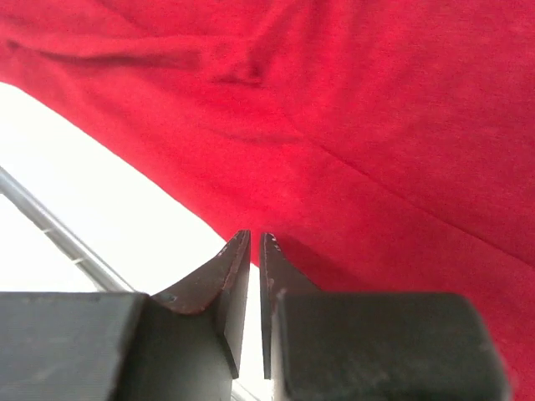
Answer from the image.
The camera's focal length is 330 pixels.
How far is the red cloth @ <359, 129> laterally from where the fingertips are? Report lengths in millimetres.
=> 46 mm right to line up with the red cloth @ <359, 129>.
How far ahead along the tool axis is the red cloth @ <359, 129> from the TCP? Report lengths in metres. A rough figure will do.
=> About 0.03 m along the axis.
